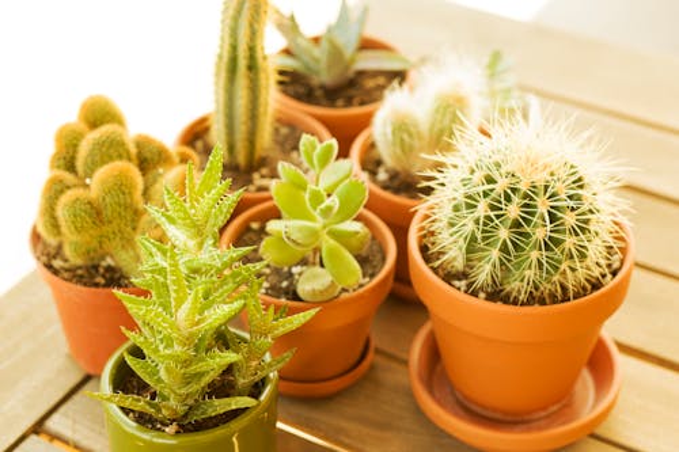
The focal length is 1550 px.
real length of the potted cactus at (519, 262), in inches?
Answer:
6.4 inches
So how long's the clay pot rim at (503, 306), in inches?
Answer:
4.0 inches
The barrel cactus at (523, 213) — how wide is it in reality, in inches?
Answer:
3.7 inches
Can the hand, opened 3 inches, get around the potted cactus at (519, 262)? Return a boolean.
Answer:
false
